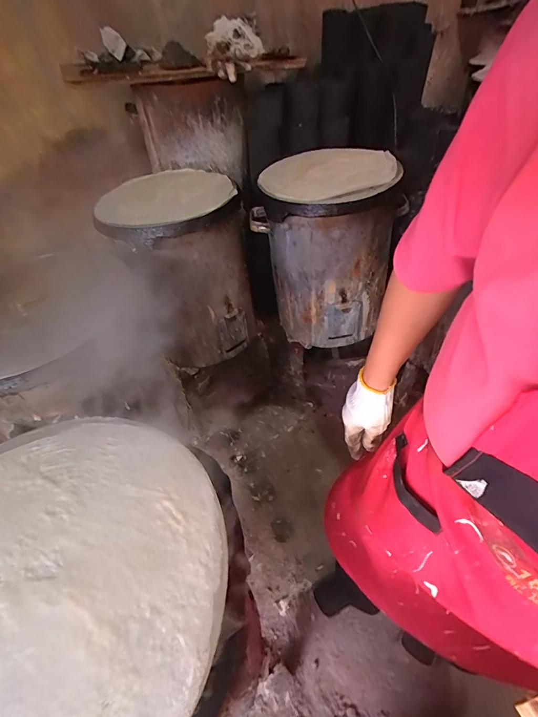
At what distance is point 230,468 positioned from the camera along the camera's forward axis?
131.7 centimetres

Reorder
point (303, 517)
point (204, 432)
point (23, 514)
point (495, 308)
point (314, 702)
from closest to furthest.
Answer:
point (495, 308) < point (23, 514) < point (314, 702) < point (303, 517) < point (204, 432)

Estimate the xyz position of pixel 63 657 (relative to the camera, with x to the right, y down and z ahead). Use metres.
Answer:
(-0.174, 0.253, 0.303)

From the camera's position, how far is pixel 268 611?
99.2cm

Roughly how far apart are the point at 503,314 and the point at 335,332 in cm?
97.9

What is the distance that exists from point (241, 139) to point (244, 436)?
3.665 ft

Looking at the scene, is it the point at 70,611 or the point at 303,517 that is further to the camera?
the point at 303,517

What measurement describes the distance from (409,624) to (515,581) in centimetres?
32.0

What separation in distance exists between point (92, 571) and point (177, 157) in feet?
4.450

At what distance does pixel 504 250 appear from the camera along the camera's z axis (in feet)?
0.681

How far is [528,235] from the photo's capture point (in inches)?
7.58

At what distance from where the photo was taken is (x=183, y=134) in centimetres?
123.6

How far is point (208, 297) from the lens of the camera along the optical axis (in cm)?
107.2

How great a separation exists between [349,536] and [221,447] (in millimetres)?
828

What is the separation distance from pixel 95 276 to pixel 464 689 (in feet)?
4.453

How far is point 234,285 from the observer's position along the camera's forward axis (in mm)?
1096

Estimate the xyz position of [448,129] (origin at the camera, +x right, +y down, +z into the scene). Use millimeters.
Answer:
(1011, -1289, 2020)

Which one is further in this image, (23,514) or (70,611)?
(23,514)

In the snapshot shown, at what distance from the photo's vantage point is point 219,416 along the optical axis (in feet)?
4.841

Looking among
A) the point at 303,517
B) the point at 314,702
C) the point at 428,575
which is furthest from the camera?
the point at 303,517

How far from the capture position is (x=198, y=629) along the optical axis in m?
0.311

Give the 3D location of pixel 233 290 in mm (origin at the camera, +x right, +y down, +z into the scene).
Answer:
(-111, -212, 1106)
